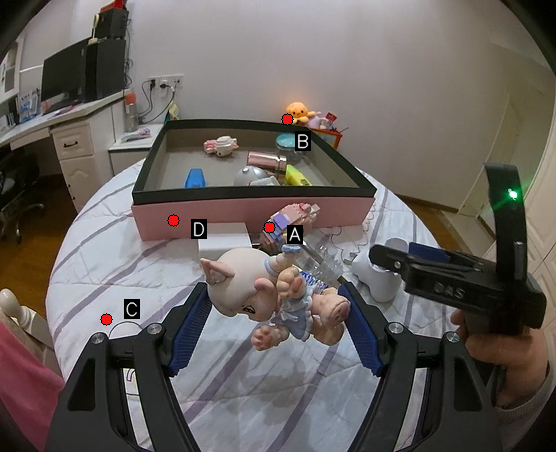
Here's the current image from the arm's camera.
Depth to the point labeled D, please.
Estimated at 7.5 inches.
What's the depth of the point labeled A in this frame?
It's roughly 7.6 inches from the lens.
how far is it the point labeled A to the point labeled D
~3.7 inches
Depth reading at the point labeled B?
Somewhere near 47.4 inches.
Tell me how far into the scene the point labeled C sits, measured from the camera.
Its depth is about 4.8 inches.
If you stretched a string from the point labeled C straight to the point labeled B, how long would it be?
Best guess: 52.6 inches.
